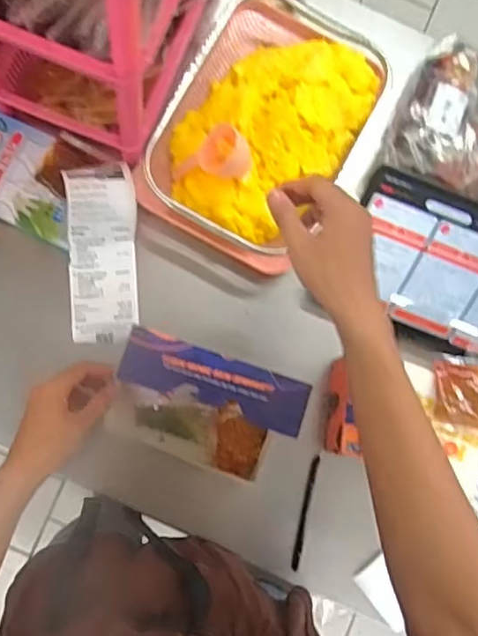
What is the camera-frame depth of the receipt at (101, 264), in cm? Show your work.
Opposite edges: (98, 167), (108, 343)
True size across the line of sight ≈ 20.4 cm
Size in the image = √((108 − 98)² + (343 − 167)²) = 176 px
Focal length ≈ 580 px
Distance from the camera = focal length × true size / size in the image = 580 × 20.4 / 176 = 67.2 cm
